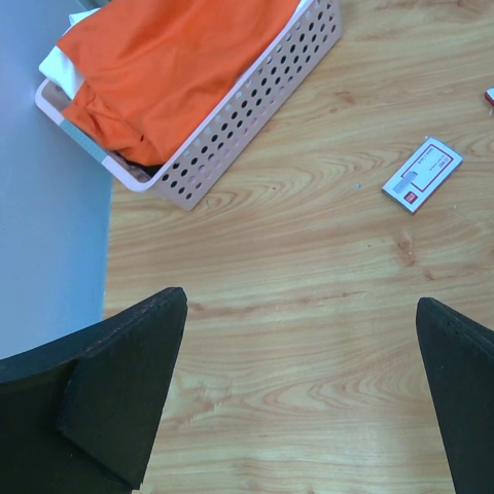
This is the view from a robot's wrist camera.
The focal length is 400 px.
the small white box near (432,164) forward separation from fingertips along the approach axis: 22.0 centimetres
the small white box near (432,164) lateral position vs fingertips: 11.8 centimetres right
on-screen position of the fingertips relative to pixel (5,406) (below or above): above
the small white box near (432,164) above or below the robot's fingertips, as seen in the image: above
